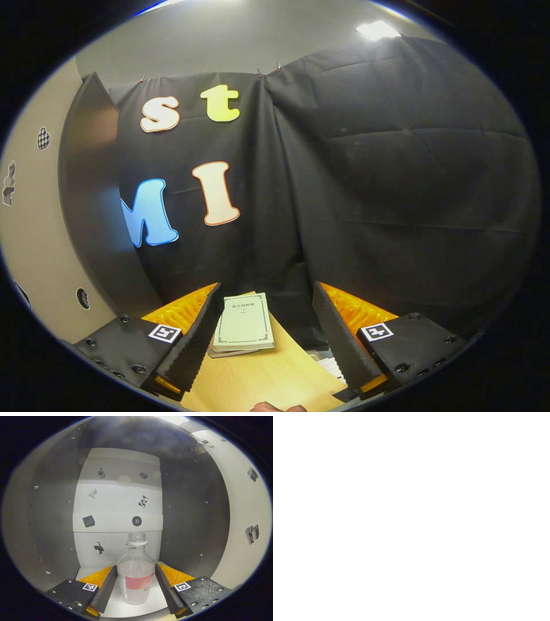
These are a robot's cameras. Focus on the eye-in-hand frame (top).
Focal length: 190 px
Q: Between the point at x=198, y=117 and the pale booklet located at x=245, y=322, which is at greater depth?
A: the point at x=198, y=117
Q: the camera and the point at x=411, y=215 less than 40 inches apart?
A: yes
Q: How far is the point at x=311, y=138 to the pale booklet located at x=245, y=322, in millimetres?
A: approximately 782 millimetres
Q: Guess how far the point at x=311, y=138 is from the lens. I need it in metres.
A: approximately 0.70 metres
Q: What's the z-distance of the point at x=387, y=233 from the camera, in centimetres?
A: approximately 53 centimetres
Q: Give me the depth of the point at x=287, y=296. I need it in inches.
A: approximately 33 inches
